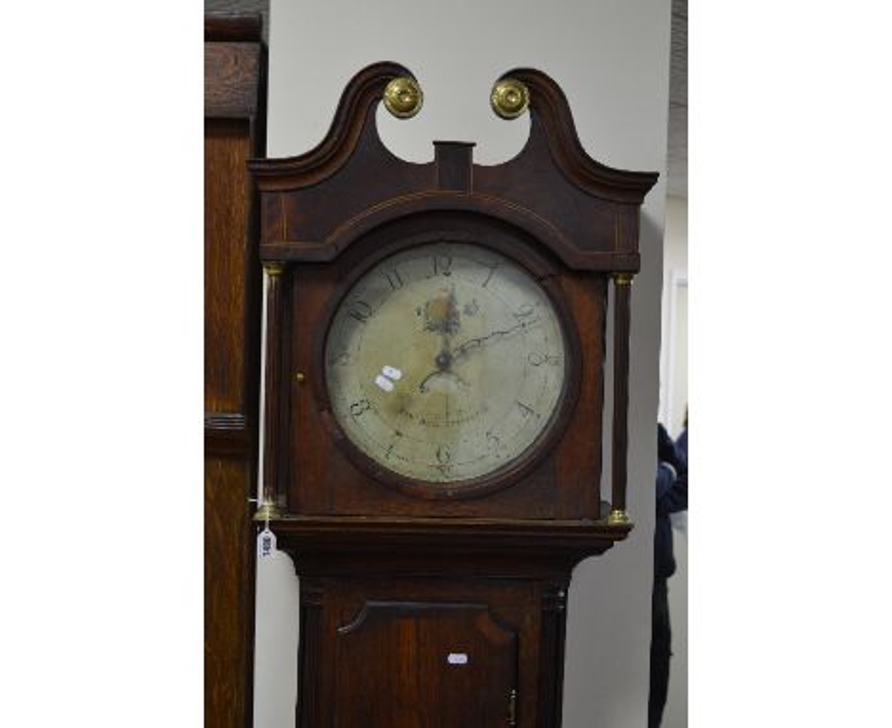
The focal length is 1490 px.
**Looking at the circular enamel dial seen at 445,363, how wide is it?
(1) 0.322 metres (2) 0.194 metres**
(1) 0.322 metres

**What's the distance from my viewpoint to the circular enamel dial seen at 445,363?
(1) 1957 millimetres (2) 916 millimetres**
(1) 1957 millimetres

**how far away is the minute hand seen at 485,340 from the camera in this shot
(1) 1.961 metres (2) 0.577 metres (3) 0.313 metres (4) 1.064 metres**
(1) 1.961 metres

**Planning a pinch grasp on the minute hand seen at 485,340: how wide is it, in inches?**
0.4 inches

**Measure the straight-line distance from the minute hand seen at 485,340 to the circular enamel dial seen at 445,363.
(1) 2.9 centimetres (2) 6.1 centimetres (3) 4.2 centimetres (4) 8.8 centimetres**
(2) 6.1 centimetres

